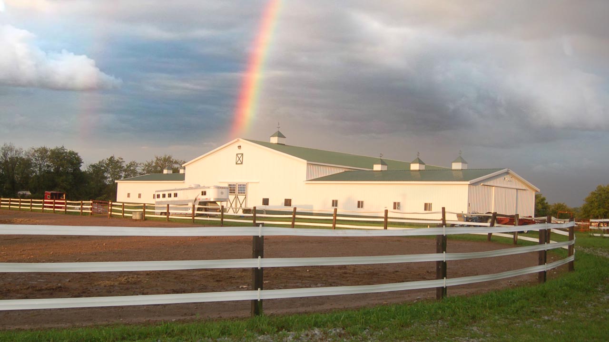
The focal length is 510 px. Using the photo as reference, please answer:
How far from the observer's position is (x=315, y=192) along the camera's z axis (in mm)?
41188

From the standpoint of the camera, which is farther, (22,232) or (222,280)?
(222,280)

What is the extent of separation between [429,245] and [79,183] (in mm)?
72287

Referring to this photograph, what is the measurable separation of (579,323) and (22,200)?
48016 millimetres

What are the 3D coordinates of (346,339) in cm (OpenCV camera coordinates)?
(46, 183, 557)

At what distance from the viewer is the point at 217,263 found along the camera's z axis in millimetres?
5965

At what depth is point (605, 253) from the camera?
57.2ft

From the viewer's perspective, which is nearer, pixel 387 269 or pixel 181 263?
pixel 181 263

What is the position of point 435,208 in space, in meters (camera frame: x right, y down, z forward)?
(8.71, 2.51, 34.09)

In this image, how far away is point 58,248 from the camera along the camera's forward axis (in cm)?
1563

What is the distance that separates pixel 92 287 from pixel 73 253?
6.19 m

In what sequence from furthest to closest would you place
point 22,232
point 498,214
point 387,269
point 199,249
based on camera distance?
point 498,214 → point 199,249 → point 387,269 → point 22,232

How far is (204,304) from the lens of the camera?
7980mm

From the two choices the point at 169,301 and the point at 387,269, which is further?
the point at 387,269

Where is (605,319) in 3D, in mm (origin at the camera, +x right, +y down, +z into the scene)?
(4055, 2007, 6906)

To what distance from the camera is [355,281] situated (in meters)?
9.95

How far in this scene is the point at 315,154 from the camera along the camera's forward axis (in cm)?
4991

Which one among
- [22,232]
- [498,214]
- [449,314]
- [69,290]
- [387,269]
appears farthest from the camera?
[498,214]

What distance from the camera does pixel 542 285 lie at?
922 cm

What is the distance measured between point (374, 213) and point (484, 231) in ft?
87.9

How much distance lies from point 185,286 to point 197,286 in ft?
0.70

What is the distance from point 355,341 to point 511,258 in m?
11.8

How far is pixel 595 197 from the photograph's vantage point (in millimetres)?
51625
